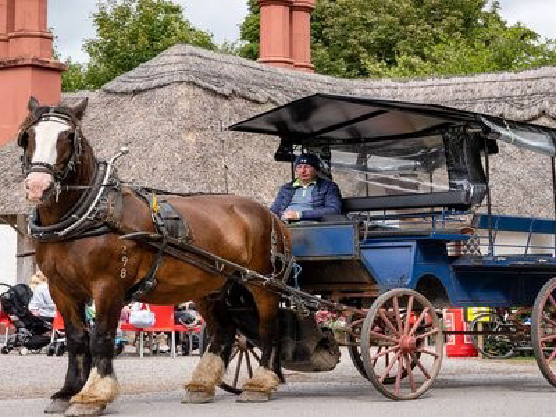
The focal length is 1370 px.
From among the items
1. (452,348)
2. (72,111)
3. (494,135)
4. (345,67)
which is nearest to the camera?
(72,111)

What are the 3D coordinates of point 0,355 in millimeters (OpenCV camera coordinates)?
(-4288, 2268, 21304)

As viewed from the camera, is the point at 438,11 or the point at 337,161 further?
the point at 438,11

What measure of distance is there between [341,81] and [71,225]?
23337mm

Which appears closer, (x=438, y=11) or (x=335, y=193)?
(x=335, y=193)

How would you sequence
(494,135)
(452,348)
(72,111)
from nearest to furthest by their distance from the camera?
(72,111)
(494,135)
(452,348)

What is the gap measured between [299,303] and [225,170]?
36.5 ft

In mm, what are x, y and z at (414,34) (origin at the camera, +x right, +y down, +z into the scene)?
(5405, -6888, 54018)

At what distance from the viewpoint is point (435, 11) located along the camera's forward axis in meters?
55.8

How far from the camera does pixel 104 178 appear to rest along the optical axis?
11.2 meters

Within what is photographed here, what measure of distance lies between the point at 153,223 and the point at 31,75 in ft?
61.8

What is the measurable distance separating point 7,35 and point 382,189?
58.8ft

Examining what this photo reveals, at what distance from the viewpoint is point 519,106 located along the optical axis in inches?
1194

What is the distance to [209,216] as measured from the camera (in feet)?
39.9

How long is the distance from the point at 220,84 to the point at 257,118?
44.2ft

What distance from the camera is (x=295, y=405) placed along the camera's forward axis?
39.2ft

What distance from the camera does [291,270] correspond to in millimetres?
12875

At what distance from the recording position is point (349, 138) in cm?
1443

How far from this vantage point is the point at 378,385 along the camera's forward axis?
12061mm

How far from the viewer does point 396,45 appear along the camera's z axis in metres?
53.6

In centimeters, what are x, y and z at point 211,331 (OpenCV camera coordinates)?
(-61, 114, 1274)

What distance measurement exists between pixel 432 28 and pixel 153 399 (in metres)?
43.6

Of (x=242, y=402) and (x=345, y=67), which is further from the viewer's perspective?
(x=345, y=67)
